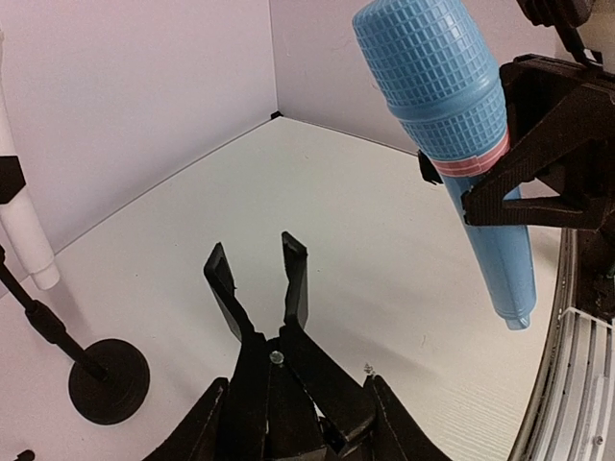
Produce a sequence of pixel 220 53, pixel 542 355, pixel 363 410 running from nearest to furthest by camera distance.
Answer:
1. pixel 363 410
2. pixel 542 355
3. pixel 220 53

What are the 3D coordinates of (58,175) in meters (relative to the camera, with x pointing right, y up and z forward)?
(-0.425, 0.088, 0.467)

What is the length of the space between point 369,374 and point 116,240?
0.445m

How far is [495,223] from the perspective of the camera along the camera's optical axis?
116 mm

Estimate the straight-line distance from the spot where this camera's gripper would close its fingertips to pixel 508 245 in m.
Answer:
0.118

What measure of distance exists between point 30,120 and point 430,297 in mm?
658

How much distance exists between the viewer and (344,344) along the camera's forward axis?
346mm

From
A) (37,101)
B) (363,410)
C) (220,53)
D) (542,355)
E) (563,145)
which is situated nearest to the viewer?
(363,410)

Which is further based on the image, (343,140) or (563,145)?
(343,140)

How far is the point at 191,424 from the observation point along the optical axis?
0.065 meters

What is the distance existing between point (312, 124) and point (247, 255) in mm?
492

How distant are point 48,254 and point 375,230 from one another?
0.419m

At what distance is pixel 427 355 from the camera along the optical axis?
0.325 meters

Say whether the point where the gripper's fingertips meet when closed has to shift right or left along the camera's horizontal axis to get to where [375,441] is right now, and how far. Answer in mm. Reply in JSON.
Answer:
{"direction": "right", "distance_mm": 21}

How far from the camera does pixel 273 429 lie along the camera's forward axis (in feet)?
0.234

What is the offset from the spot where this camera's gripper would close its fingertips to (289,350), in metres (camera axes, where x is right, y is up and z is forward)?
(-0.002, 0.014, 0.003)

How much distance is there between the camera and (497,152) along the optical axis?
10.4 centimetres

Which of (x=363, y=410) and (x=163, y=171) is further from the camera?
(x=163, y=171)

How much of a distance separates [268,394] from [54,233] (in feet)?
2.004

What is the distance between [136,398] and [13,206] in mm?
235

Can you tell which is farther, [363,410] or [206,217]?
[206,217]

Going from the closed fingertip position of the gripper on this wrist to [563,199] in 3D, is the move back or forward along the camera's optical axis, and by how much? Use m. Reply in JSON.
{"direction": "forward", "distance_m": 0.022}

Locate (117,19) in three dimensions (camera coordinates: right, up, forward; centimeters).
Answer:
(-31.6, 35.9, 43.4)

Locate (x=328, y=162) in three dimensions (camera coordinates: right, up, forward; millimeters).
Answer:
(58, 123, 636)

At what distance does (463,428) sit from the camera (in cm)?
25.6

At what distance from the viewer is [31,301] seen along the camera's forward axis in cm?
21.2

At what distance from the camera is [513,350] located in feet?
1.023
